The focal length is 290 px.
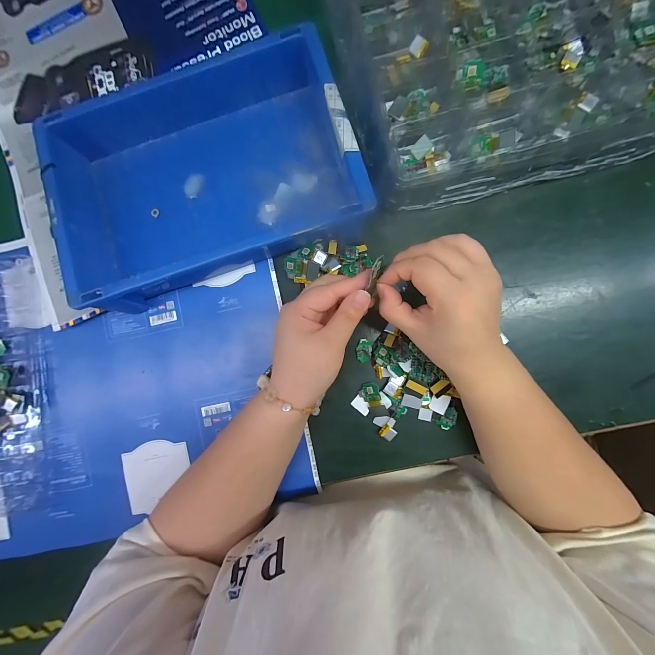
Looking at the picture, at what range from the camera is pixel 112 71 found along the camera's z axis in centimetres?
37.7

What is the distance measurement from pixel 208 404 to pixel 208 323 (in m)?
0.09

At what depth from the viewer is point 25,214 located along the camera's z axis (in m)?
0.36

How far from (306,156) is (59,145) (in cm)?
25.7

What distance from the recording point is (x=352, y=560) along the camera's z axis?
19.8 cm

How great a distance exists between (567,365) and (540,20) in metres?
0.35

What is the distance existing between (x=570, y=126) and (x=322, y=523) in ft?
1.40

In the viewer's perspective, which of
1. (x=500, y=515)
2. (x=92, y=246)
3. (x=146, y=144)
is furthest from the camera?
(x=146, y=144)

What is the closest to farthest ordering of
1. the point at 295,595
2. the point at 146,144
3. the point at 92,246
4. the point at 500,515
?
the point at 295,595
the point at 500,515
the point at 92,246
the point at 146,144

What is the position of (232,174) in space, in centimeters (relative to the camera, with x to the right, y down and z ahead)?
(-10.9, -17.6, 33.3)

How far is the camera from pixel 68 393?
342 mm

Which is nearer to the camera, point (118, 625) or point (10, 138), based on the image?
point (118, 625)

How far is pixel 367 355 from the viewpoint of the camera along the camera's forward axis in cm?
32.2

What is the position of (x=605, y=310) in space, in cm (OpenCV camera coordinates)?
(30.2, -1.9, 31.4)

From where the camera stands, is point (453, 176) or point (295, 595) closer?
point (295, 595)

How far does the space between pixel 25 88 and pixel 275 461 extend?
23.12 inches

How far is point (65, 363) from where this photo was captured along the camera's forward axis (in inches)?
13.60

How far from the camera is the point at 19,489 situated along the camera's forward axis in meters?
0.33

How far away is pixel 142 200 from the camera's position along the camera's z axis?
0.34m

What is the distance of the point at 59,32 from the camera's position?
0.39 meters

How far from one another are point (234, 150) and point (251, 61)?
85mm

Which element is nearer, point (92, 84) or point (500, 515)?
point (500, 515)

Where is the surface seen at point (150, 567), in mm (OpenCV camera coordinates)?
(-141, 191, 230)
